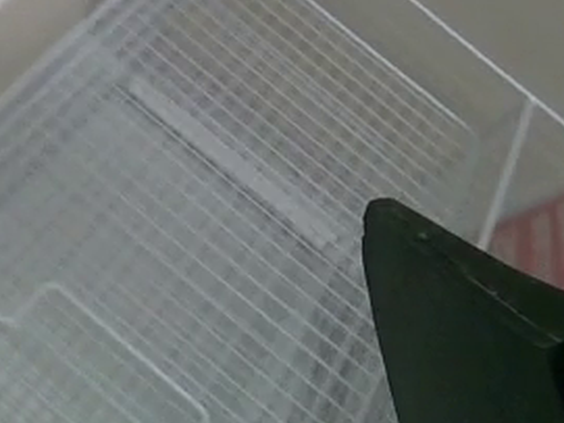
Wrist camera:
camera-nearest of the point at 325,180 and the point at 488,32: the point at 488,32
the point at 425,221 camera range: 0.134 m
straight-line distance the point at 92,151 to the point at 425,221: 0.524 m
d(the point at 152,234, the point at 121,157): 0.067 m
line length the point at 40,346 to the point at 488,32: 0.364 m
